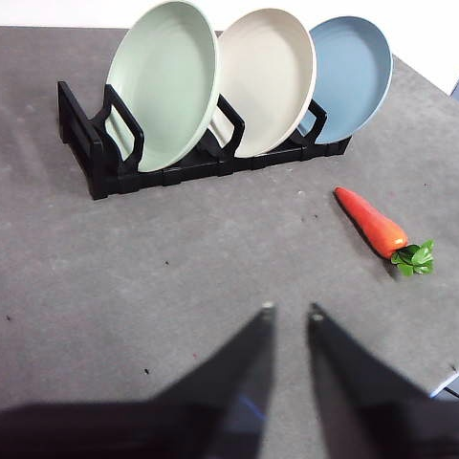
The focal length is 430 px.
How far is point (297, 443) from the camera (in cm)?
37.2
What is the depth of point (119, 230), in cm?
46.8
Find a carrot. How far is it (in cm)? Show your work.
Pixel: (383, 233)
Endpoints: (347, 213), (433, 266)
Apparent span = √((433 − 347)² + (266 − 213)²) = 101 px
Physical span ≈ 13.4 cm
Depth = focal length × physical span ÷ apparent span = 430 × 13.4 ÷ 101 = 57.0 cm
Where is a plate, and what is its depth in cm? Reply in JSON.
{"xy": [164, 66], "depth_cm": 52.5}
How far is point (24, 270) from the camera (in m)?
0.40
